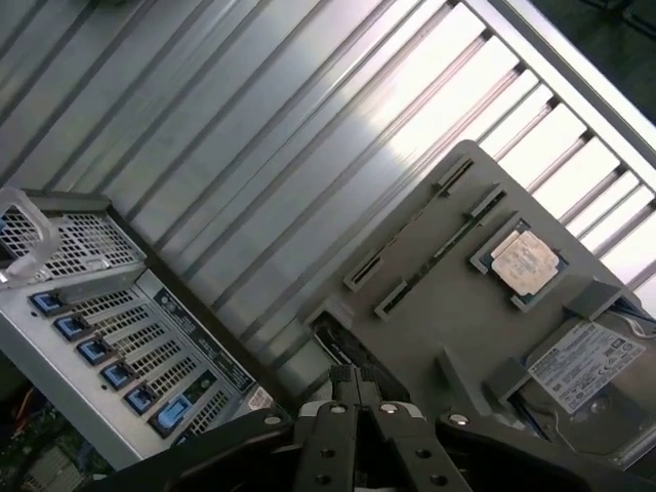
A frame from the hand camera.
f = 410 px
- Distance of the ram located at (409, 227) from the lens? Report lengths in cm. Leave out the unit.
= 34.5
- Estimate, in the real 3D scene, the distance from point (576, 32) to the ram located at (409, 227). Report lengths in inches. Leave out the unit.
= 41.4
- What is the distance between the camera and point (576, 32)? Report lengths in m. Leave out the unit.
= 1.033
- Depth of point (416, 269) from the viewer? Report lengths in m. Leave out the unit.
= 0.348
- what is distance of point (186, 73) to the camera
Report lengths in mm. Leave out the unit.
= 364
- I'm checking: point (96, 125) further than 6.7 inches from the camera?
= Yes
